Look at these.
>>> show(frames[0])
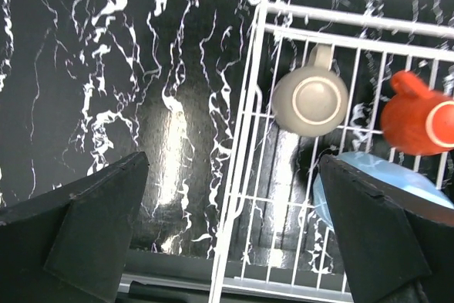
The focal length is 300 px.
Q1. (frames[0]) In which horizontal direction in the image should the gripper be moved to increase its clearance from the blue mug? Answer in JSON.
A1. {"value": "left"}

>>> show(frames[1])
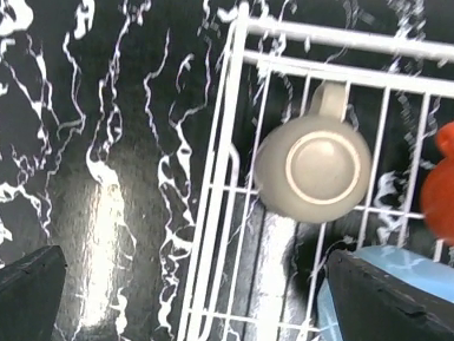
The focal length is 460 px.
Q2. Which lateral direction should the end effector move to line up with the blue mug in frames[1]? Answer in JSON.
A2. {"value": "right"}

